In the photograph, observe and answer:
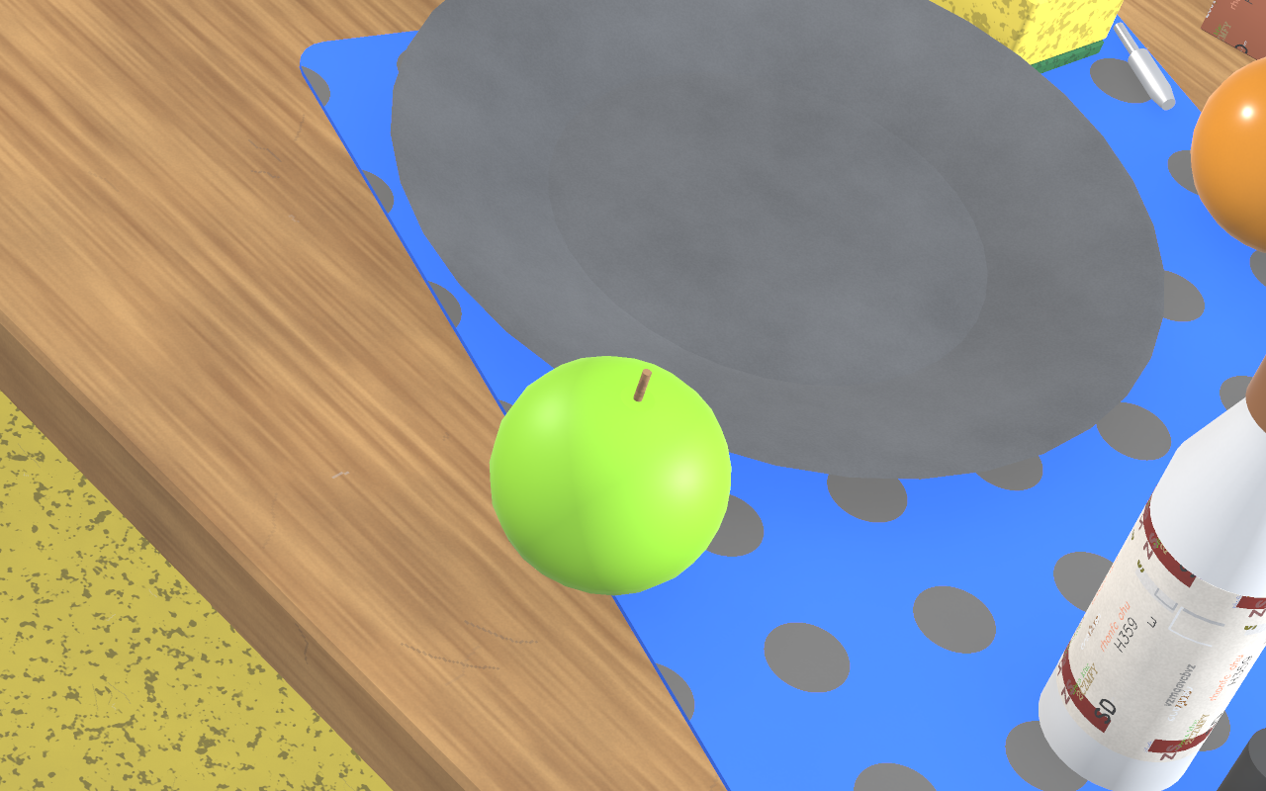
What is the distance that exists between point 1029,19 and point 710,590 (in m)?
0.285

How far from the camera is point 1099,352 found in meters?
0.892

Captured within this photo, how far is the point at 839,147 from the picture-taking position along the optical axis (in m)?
0.954

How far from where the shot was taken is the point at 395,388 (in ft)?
2.723

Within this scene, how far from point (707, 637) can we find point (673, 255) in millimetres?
152

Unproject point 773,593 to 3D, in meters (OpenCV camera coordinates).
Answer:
(0.040, 0.056, 0.808)

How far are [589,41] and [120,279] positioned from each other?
0.199 m

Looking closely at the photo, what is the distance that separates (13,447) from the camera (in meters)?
1.830

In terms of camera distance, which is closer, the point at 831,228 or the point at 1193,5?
the point at 831,228

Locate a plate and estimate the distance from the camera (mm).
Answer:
[788,219], 921 mm

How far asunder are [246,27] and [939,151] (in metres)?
0.236

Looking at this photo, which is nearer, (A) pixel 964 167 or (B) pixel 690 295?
(B) pixel 690 295

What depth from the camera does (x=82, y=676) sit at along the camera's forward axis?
171.6cm

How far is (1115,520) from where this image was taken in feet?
2.837

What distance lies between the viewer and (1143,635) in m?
0.750

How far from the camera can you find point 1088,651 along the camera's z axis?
2.532 feet

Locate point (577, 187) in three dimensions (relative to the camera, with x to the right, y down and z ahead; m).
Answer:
(-0.018, -0.066, 0.905)

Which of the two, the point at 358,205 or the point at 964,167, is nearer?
the point at 358,205
